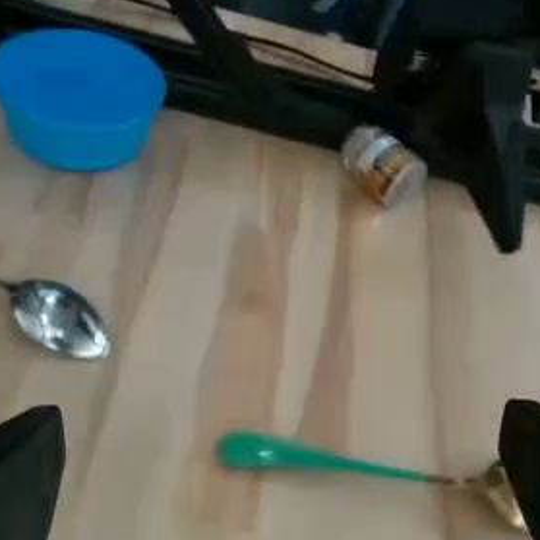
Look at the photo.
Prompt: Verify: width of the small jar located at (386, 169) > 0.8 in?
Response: yep

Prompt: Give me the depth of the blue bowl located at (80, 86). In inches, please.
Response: 18.3 in

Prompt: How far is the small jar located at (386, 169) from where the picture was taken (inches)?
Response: 18.1 in

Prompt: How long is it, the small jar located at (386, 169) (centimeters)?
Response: 6.4 cm

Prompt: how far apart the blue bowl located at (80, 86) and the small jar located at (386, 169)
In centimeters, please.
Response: 23.3 cm

